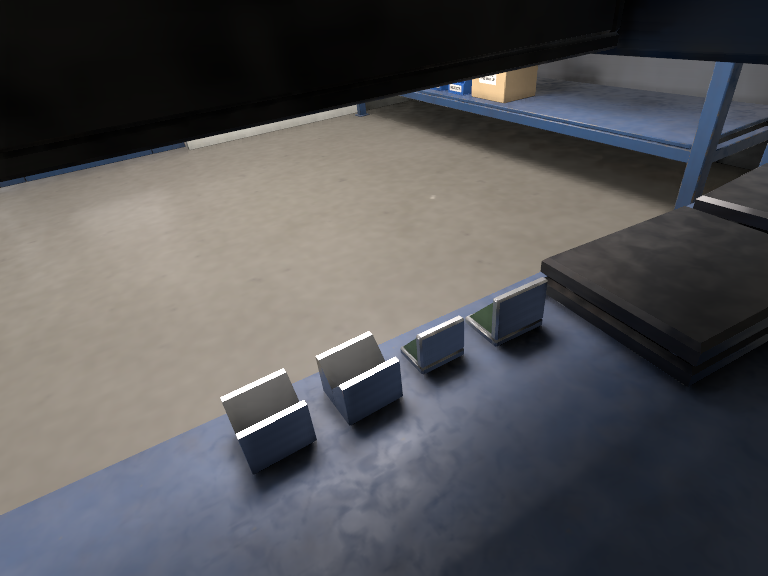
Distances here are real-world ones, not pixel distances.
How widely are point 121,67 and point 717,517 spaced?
611 millimetres

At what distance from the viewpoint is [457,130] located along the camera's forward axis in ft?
8.737

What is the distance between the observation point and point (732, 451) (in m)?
0.521

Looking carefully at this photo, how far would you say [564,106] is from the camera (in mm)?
1893

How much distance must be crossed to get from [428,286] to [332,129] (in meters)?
2.000

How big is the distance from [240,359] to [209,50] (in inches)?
43.65

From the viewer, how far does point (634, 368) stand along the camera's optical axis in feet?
2.102

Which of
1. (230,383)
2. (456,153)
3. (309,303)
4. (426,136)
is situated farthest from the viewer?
(426,136)

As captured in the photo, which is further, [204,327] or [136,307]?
[136,307]

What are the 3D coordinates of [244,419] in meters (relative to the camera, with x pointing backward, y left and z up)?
(-0.571, 0.178, -0.167)

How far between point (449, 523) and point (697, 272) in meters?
0.540

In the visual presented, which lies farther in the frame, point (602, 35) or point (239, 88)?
point (602, 35)

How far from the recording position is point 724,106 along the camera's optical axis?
4.158ft

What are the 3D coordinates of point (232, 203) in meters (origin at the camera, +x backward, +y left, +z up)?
(-2.021, 0.683, 0.381)

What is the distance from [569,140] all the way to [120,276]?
214.3 cm

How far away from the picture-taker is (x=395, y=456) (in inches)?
21.93

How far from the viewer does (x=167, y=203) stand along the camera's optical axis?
209.8 centimetres

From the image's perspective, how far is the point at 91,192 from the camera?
2.339 meters

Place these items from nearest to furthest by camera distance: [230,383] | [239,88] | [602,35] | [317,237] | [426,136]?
[239,88], [602,35], [230,383], [317,237], [426,136]

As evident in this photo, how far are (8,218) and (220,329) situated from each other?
166.4cm

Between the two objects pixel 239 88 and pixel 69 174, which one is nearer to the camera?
pixel 239 88

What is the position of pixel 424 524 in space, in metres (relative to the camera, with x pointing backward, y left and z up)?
(-0.484, -0.044, -0.255)

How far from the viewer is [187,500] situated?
1.751 feet
